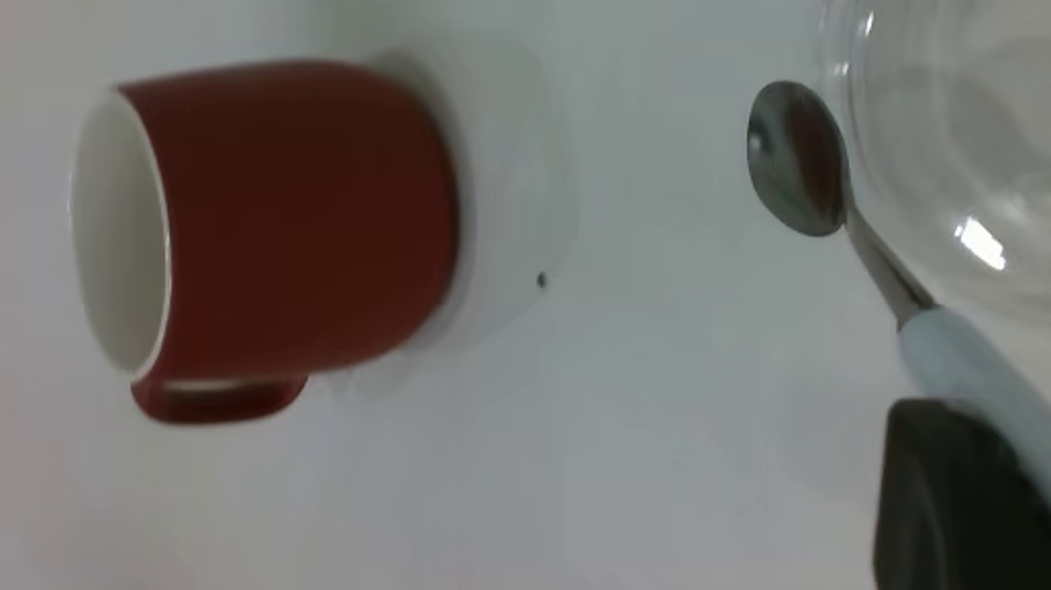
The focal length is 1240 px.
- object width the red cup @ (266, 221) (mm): 111
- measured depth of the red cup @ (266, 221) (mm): 315
